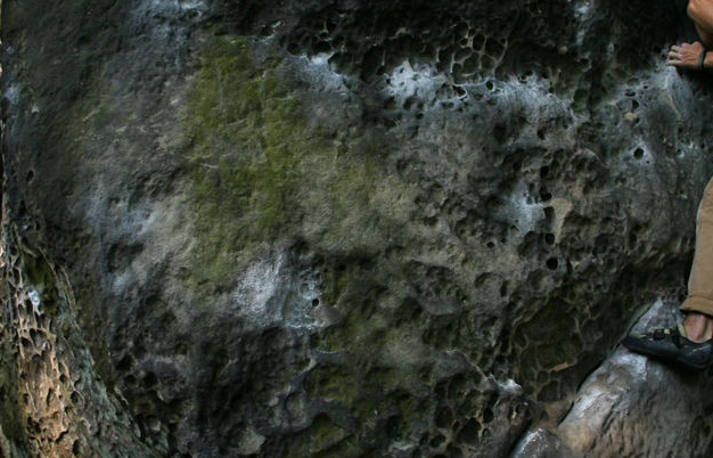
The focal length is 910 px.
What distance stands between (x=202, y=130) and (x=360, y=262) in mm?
748

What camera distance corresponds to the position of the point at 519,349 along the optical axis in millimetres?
3382

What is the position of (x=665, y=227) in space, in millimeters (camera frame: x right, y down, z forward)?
(1225, -7, 3562)

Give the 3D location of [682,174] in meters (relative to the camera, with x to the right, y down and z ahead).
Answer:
(1.34, -0.22, 3.68)

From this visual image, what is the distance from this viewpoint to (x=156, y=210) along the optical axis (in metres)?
3.21

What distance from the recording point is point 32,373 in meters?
3.94

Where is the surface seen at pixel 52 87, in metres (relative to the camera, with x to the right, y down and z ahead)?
(-1.13, -0.53, 3.40)

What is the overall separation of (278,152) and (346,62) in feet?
1.61

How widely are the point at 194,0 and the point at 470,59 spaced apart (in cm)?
112

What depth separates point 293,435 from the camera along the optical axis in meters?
3.13

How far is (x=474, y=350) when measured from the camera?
3.29m

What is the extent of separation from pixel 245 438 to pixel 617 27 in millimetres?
2283

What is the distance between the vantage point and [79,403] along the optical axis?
3.70 metres

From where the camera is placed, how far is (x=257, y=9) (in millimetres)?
3524

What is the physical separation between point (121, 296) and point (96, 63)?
35.6 inches

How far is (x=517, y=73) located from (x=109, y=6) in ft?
5.34

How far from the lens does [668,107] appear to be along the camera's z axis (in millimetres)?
3778

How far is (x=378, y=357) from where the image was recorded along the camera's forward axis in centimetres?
320
